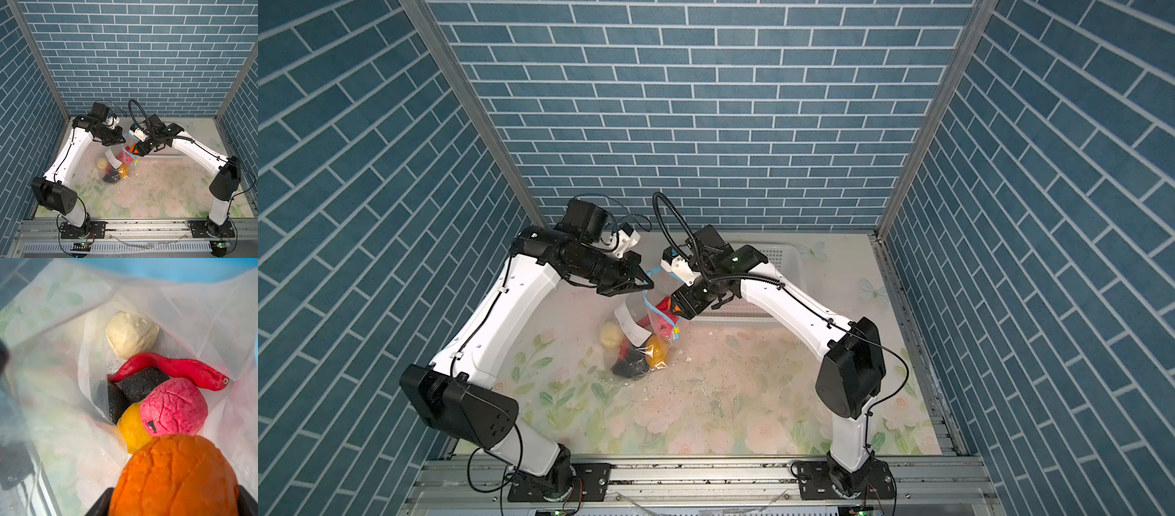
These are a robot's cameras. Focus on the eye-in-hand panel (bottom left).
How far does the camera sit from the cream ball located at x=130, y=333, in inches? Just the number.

10.8

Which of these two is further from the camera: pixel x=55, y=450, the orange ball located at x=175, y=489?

pixel x=55, y=450

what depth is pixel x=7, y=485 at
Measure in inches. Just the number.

16.8

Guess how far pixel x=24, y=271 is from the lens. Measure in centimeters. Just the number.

52.8

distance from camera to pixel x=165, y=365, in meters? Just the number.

0.239

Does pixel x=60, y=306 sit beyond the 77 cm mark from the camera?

No

